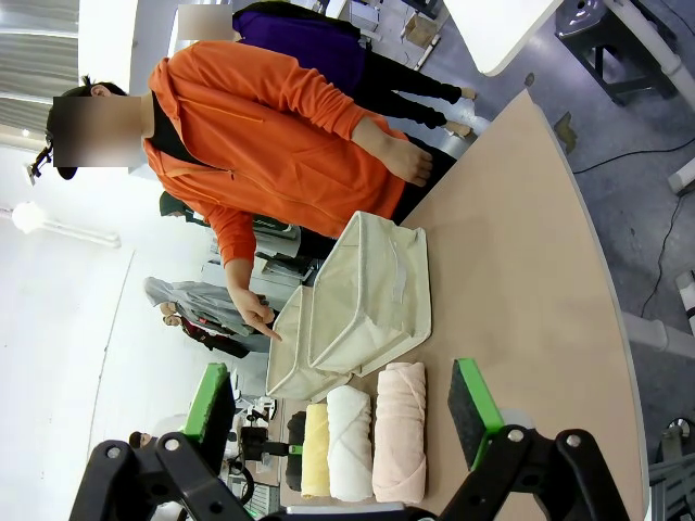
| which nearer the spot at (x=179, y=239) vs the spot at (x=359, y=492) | the spot at (x=359, y=492) |
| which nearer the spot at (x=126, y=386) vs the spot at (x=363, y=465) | the spot at (x=363, y=465) |
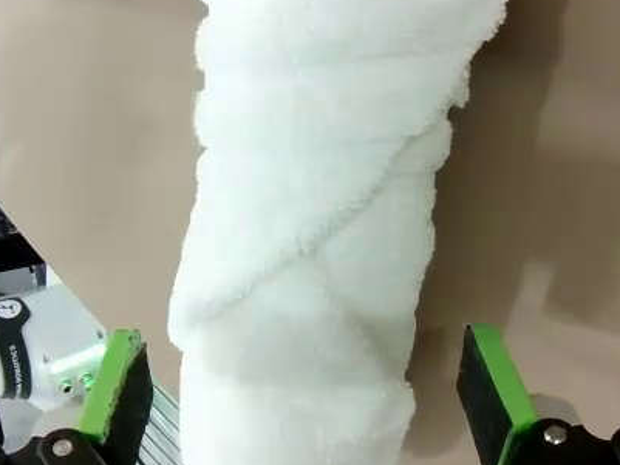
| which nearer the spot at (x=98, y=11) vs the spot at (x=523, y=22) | the spot at (x=523, y=22) |
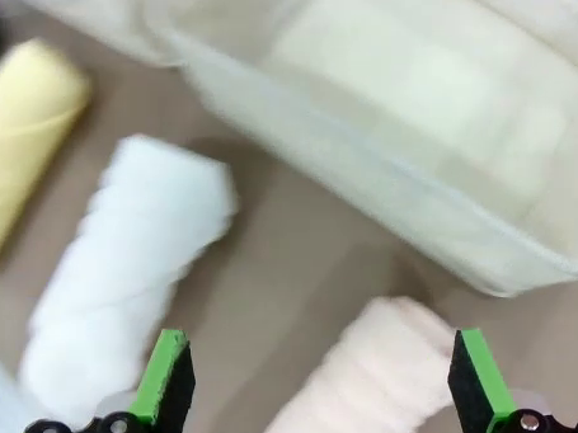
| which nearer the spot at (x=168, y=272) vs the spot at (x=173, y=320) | the spot at (x=168, y=272) |
